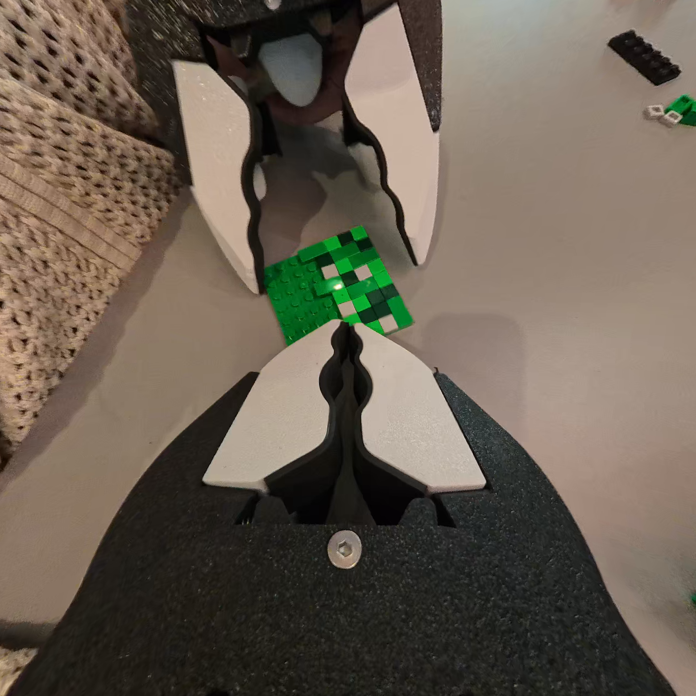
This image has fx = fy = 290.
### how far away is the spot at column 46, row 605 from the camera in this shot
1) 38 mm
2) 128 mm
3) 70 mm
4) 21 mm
2

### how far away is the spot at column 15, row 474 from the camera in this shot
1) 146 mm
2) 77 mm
1

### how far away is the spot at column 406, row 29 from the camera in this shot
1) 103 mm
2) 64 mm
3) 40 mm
1

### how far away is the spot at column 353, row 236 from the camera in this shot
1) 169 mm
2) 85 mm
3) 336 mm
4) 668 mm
1

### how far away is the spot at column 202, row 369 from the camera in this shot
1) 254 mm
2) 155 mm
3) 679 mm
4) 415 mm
2

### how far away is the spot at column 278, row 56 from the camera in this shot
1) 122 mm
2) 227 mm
1

